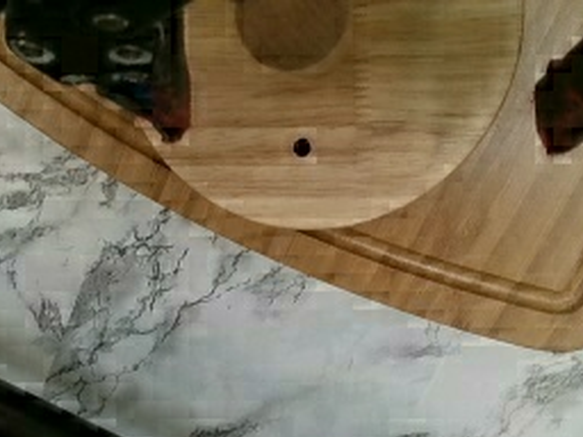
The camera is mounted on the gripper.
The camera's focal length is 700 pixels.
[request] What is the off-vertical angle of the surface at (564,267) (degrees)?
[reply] around 88°
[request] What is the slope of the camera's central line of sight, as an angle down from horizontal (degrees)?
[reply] around 79°
